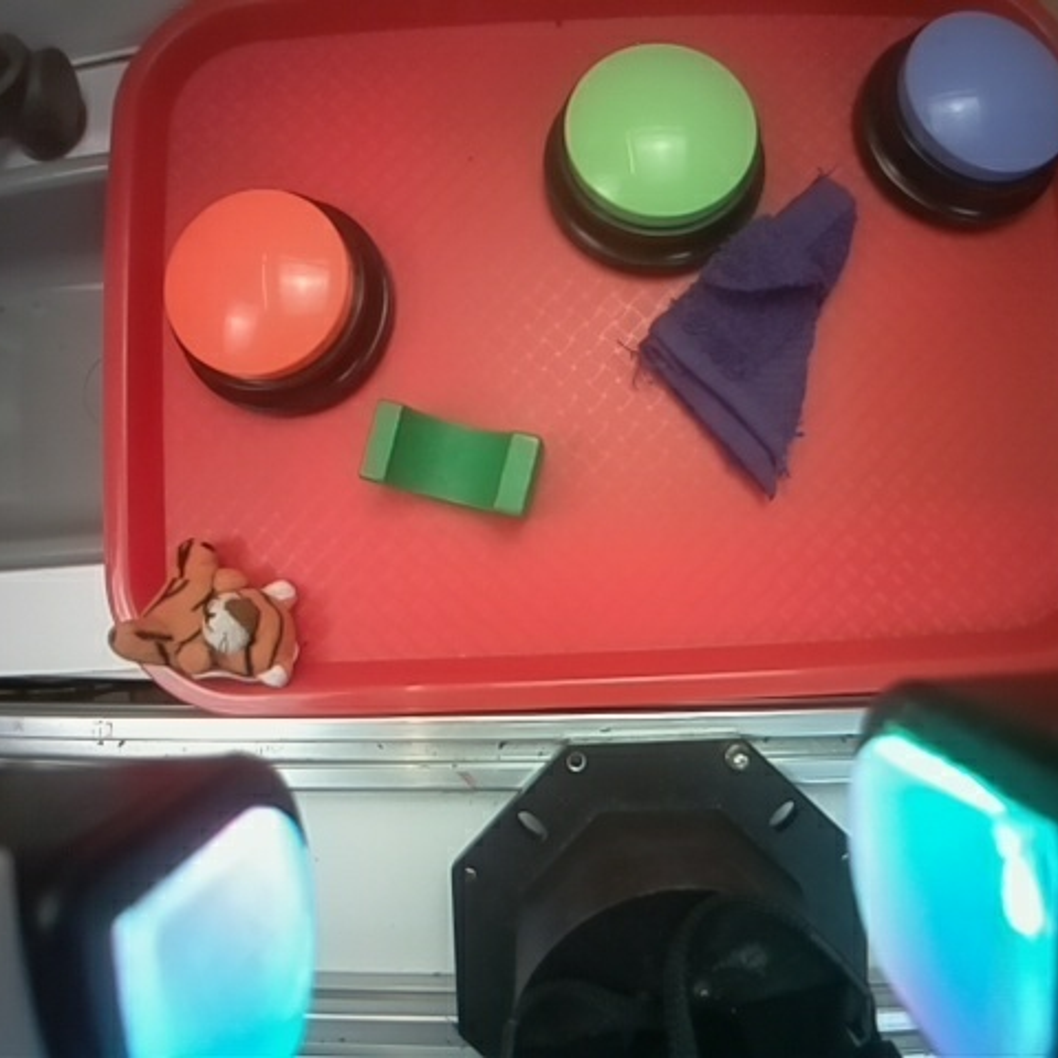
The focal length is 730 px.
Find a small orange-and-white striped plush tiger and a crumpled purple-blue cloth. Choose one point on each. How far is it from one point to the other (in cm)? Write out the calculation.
Small orange-and-white striped plush tiger: pixel (210, 620), depth ≈ 25.9 cm
Crumpled purple-blue cloth: pixel (768, 333), depth ≈ 27.8 cm
Gap in the image plane ≈ 23.2 cm
Depth gap = 27.8 − 25.9 = 1.9 cm
Distance = √(gap in the image plane² + depth gap²) = √(23.2² + 1.9²) = 23.3 cm
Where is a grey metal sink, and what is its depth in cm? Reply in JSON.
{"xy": [5, 373], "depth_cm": 31.5}
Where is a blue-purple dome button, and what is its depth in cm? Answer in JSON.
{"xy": [981, 102], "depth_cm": 26.6}
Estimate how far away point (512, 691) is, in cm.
27.9
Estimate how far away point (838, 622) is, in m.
0.29
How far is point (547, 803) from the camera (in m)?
0.27
